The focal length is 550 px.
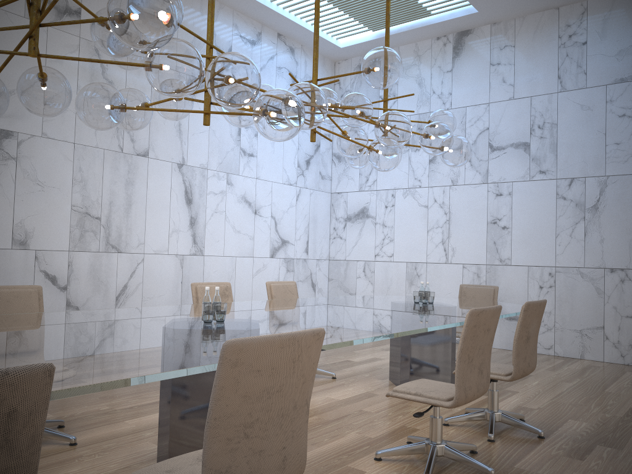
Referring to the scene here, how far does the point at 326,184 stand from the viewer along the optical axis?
1015 centimetres

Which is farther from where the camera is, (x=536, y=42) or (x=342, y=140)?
(x=536, y=42)

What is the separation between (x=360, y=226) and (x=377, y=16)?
3.50 meters

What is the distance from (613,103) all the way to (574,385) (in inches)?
156

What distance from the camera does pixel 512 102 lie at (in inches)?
325

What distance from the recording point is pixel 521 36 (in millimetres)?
8221

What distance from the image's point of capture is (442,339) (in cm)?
536

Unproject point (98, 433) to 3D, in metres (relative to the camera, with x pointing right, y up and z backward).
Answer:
(-1.49, -1.35, -3.76)

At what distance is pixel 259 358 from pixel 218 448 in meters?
0.29

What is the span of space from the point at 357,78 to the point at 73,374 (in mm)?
9038

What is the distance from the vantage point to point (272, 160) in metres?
9.00

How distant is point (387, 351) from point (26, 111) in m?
5.35

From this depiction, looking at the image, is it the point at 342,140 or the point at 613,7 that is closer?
the point at 342,140

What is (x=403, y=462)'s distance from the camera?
340 cm

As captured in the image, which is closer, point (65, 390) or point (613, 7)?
point (65, 390)

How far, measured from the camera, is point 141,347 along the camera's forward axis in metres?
2.38

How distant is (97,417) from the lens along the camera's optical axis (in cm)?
413

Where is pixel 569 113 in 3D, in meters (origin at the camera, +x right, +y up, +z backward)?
(3.58, 1.75, -7.74)

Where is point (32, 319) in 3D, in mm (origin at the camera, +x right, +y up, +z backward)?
(-1674, -486, -3232)

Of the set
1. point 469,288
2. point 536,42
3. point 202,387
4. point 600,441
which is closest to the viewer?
point 202,387

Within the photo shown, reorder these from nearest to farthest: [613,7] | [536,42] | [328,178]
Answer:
[613,7]
[536,42]
[328,178]

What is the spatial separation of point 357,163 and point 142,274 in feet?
10.8

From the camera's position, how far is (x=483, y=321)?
10.5 feet
